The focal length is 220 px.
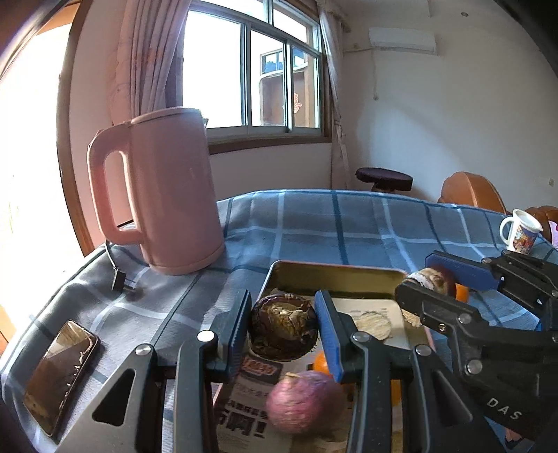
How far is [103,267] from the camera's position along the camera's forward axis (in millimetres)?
248

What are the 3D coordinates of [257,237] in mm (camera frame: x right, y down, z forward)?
(-38, -4, 356)

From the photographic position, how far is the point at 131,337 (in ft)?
0.567

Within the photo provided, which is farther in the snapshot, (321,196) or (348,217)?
(321,196)

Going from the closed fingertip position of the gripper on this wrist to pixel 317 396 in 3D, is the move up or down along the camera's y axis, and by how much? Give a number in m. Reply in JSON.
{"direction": "down", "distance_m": 0.055}

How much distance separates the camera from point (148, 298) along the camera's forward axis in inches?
9.15

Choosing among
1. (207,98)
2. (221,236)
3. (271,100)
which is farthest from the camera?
(271,100)

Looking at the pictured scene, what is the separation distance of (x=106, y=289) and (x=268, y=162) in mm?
1450

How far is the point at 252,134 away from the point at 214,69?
1.802ft

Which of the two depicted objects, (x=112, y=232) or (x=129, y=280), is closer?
(x=112, y=232)

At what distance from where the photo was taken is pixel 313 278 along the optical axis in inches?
9.32

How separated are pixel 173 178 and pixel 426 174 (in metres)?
2.624

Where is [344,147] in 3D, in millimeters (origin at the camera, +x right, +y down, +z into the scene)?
(730, -1068, 2244)

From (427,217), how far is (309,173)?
1773 mm

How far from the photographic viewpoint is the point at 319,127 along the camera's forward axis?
6.927ft

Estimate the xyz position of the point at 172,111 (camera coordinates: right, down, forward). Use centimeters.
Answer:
(-13.1, -15.7, 20.1)

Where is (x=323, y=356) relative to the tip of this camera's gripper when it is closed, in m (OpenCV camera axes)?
(0.033, 0.053, 0.012)

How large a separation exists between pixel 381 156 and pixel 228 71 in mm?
1955

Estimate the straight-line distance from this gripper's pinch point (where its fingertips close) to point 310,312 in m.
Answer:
0.030

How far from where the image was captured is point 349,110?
2194mm

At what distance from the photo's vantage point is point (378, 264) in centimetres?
29.7

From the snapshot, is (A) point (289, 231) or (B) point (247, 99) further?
(B) point (247, 99)

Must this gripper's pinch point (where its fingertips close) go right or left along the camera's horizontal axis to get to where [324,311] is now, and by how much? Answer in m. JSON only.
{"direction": "right", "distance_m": 0.021}

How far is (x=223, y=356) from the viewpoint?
70 millimetres

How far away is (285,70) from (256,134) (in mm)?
757

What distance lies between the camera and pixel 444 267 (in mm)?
111

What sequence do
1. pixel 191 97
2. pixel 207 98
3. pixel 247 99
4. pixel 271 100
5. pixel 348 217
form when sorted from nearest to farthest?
1. pixel 348 217
2. pixel 191 97
3. pixel 207 98
4. pixel 247 99
5. pixel 271 100
